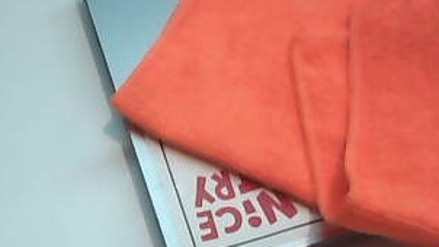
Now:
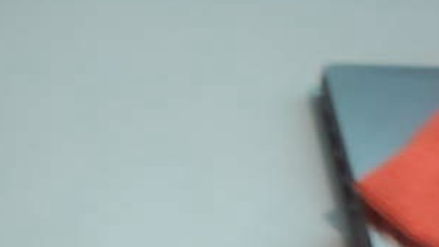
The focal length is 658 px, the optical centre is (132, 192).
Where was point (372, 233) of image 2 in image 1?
[136, 142]
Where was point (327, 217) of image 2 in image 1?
[106, 129]
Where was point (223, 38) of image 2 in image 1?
out of view
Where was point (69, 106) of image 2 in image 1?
out of view
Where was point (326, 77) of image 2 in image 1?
out of view
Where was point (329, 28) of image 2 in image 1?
out of view
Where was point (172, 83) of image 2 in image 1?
out of view
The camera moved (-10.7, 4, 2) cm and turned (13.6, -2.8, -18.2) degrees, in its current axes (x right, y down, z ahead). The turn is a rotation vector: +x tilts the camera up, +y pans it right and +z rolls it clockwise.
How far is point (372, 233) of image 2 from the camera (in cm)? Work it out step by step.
In image 1: (136, 142)
Lens distortion: small
Without the rotation = (136, 142) rotated by (-13.6, 2.8, 18.2) degrees = (159, 306)
Parallax in x = 159 − 372 = -213 px
Pixels from centre = 159 − 132 = 27 px
Depth = (focal length × move right − pixels from centre × move ahead) / parallax = (658 × (-10.7) − 27 × 2) / (-213) = (-7040.6 − 54) / (-213) = -7094.6 / (-213) = 33.3 cm
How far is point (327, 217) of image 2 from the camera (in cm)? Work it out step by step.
In image 1: (106, 129)
Lens distortion: small
Without the rotation = (106, 129) rotated by (-13.6, 2.8, 18.2) degrees = (134, 283)
Parallax in x = 134 − 327 = -193 px
Pixels from centre = 134 − 132 = 2 px
Depth = (focal length × move right − pixels from centre × move ahead) / parallax = (658 × (-10.7) − 2 × 2) / (-193) = (-7040.6 − 4) / (-193) = -7044.6 / (-193) = 36.5 cm
